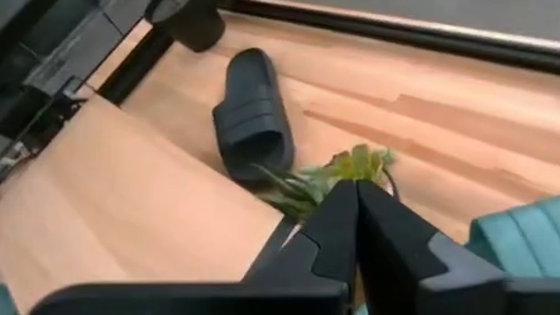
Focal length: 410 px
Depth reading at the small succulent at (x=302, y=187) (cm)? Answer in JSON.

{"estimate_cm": 37.2}

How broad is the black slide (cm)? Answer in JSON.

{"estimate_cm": 9.0}

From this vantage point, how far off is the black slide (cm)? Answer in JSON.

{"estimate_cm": 50.7}

